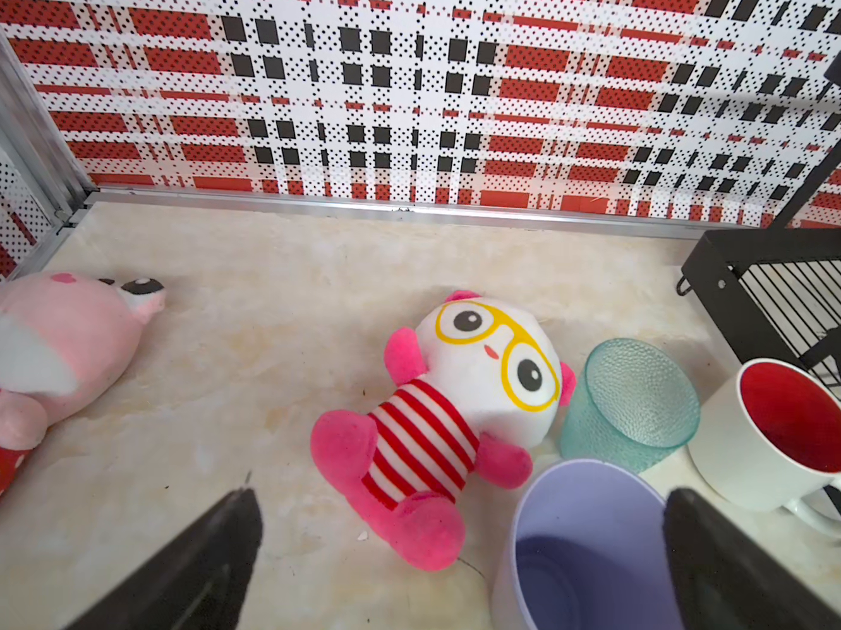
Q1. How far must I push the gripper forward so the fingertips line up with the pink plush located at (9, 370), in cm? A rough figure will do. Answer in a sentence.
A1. The gripper's remaining advance to be level with the pink plush located at (9, 370) is 15 cm.

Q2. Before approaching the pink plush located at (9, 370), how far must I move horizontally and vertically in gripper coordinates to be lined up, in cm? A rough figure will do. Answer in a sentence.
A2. To center the pink plush located at (9, 370) on the tool axis, the gripper moves 28 cm left and 8 cm down.

